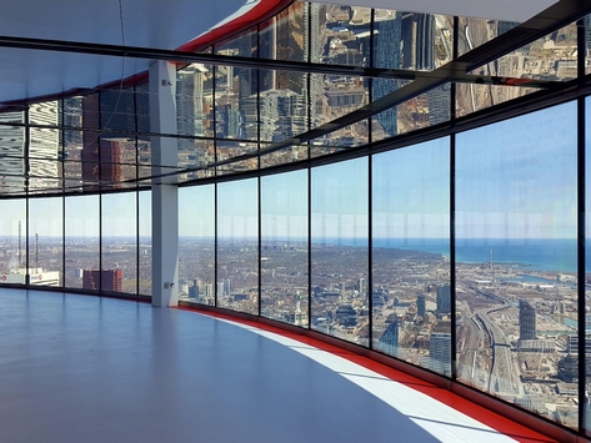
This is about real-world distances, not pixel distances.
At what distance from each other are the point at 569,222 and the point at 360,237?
5540mm

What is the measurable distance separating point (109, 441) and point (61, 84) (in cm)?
503

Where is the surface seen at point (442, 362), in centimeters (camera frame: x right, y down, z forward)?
(230, 220, 921)

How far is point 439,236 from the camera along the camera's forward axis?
32.0ft

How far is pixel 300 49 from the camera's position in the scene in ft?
25.5

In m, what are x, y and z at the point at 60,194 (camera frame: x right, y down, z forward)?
(-9.03, -1.06, 23.07)

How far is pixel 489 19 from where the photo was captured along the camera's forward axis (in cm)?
450

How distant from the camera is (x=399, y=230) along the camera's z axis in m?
11.1

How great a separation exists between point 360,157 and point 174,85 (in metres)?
4.42

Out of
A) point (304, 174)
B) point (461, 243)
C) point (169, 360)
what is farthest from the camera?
point (304, 174)

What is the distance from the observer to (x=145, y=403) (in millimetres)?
7854

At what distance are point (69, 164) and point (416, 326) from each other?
358 inches

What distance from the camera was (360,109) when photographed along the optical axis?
8419mm

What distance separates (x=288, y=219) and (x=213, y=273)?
12.5 feet

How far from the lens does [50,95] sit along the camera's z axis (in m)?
9.09

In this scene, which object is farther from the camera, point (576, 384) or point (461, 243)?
point (461, 243)

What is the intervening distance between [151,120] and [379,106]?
3.56 metres

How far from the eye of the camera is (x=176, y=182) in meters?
17.8

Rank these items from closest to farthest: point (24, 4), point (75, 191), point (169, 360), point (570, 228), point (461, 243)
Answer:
point (24, 4), point (570, 228), point (461, 243), point (169, 360), point (75, 191)

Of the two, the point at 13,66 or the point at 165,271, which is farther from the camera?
the point at 165,271

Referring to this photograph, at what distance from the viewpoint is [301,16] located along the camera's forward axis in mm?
7926

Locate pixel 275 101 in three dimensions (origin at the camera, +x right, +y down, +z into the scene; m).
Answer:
(-0.27, -1.64, 8.13)

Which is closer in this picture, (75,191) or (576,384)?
(576,384)
